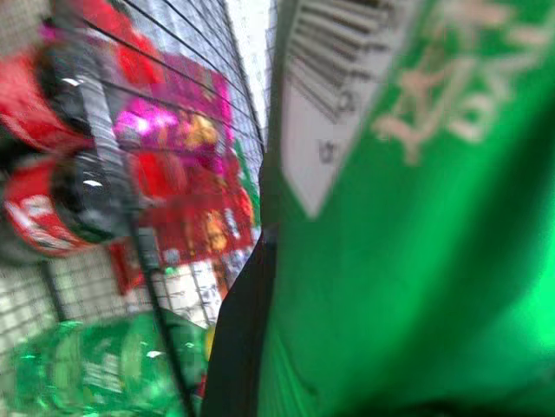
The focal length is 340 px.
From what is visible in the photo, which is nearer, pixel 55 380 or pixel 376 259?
pixel 376 259

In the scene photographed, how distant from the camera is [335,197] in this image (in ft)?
0.204

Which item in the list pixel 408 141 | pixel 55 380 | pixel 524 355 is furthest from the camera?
pixel 55 380

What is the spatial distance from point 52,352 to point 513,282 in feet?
0.860

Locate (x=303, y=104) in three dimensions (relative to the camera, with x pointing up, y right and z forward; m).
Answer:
(0.022, 0.006, 0.073)

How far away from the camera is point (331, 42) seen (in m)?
0.066

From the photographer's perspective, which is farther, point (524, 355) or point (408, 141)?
point (408, 141)

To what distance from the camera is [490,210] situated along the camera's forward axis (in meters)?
0.044

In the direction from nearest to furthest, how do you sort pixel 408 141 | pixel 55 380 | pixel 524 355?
pixel 524 355 → pixel 408 141 → pixel 55 380

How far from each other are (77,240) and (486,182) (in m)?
0.227

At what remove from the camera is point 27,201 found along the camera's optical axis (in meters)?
0.194

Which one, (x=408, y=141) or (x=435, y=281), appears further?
(x=408, y=141)

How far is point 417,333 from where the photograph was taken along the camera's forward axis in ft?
0.171

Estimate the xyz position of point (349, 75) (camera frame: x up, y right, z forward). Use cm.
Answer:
(2.4, 1.4, 6.3)

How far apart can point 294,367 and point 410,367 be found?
0.065ft

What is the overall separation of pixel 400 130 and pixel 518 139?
0.043 meters

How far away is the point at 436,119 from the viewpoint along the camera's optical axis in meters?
0.076

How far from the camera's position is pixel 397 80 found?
8.4 cm

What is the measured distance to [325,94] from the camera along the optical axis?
6.9 centimetres

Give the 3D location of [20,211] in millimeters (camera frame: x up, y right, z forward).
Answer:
(-2, -148, 197)

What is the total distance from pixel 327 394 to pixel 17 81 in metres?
0.229

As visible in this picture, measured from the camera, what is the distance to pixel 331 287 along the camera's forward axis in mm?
60

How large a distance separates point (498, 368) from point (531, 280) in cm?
1.3
